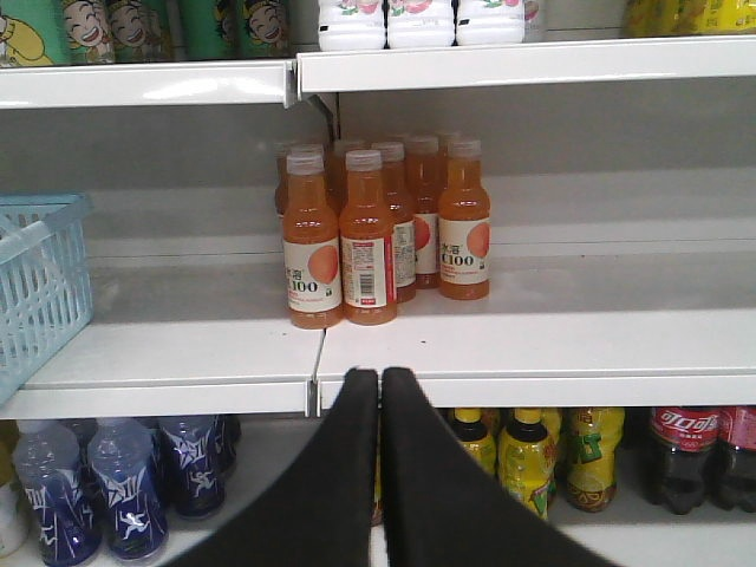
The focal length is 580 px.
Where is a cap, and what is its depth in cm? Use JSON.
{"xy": [308, 162], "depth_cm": 62.5}
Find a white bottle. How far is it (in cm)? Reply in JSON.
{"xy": [418, 23], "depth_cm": 53.5}
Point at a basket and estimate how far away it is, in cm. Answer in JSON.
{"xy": [45, 292], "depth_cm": 60.6}
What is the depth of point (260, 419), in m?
1.009
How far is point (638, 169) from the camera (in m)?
0.837
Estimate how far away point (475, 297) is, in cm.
73.7
